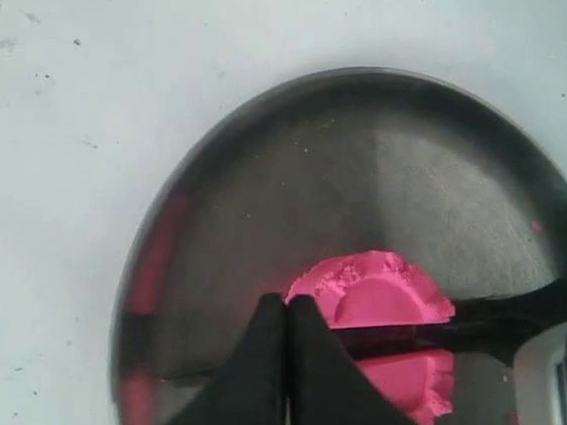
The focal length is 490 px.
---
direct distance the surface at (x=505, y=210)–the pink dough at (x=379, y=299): 11.3 cm.
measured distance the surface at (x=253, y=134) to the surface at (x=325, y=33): 7.7 cm.
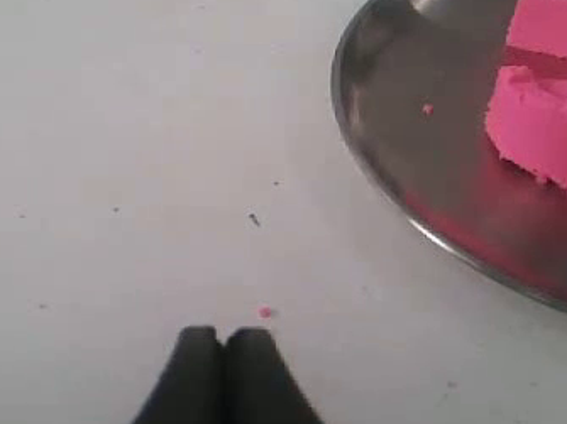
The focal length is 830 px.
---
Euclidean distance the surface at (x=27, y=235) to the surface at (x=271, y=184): 9.6 cm.
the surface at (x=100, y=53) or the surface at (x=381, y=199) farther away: The surface at (x=100, y=53).
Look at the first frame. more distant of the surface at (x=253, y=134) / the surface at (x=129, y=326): The surface at (x=253, y=134).
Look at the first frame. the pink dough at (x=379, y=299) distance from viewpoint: 20.6 cm.
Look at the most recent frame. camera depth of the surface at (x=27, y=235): 30.7 cm.
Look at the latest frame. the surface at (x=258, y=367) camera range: 10.4 cm.
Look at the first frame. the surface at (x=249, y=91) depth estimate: 23.9 cm.
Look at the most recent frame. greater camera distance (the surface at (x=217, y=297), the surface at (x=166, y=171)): The surface at (x=166, y=171).
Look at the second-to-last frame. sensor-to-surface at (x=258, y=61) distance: 24.5 cm.
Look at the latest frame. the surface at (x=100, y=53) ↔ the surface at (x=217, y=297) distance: 16.3 cm.
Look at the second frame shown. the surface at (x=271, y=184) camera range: 33.0 cm.
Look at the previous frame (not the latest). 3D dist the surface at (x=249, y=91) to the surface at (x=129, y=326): 12.0 cm.
